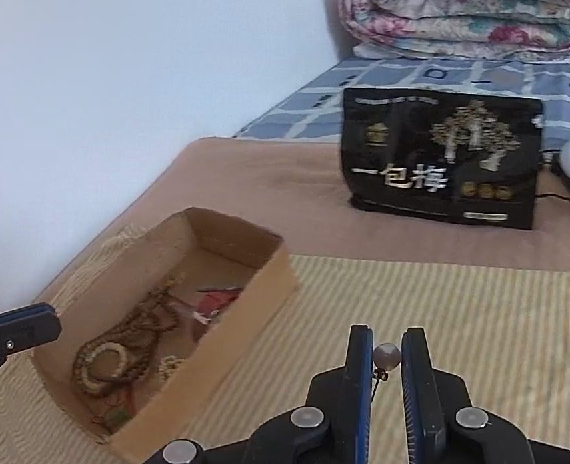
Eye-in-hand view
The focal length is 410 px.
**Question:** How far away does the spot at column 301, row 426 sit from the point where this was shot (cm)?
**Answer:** 7.3cm

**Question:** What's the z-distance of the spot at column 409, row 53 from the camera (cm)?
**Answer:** 107.8cm

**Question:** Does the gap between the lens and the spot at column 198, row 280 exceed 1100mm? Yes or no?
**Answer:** no

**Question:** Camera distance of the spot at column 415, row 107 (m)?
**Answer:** 0.424m

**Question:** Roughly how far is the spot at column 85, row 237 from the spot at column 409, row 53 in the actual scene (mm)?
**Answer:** 972mm

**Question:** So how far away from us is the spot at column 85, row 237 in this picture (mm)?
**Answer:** 629mm

